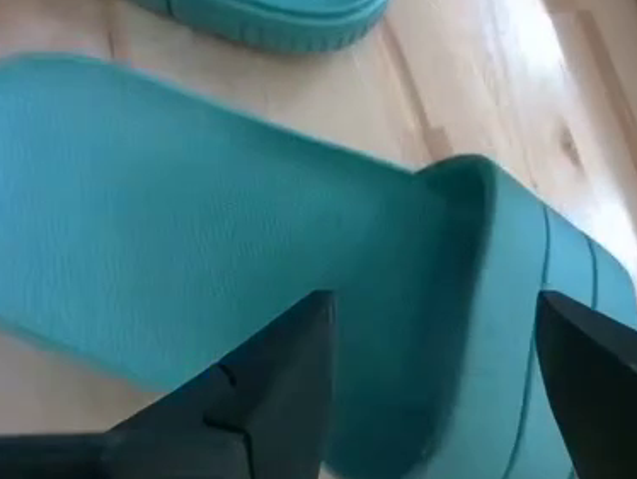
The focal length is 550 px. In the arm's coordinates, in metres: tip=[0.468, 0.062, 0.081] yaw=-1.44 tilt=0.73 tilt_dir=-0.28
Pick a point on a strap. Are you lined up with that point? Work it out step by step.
Strap: pixel (486, 256)
Where the gripper would land if it went straight down: (374, 331)
Error right in the image ≈ 0.023 m
Error up in the image ≈ 0.018 m
Image right, in the arm's axes = (cos(yaw), sin(yaw)) = (cos(-1.44), sin(-1.44)) = (0.130, -0.991)
Image up, in the arm's axes = (-sin(yaw), cos(yaw)) = (0.991, 0.130)
Move = error right · image right + error up · image up = 0.023 · (0.130, -0.991) + 0.018 · (0.991, 0.130) = (0.021, -0.020) m
New position = tip + move = (0.468, 0.062) + (0.021, -0.020) = (0.489, 0.042) m
Distance to move = √(0.021² + (-0.020)²) = 0.029 m
Lined up (within 0.02 m)? 0.029 ≥ 0.02, so no
